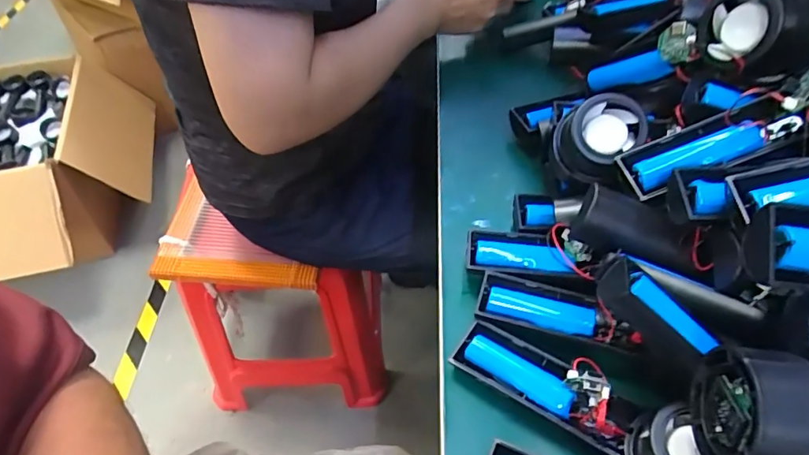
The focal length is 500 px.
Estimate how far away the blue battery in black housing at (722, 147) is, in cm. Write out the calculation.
Edges: (629, 184), (802, 114)
Physical span ~ 11.2 cm
Apparent span = sqrt((802 - 629)**2 + (184 - 114)**2) = 187 px
Distance from the camera = focal length * physical span / apparent span = 500 * 11.2 / 187 = 29.9 cm
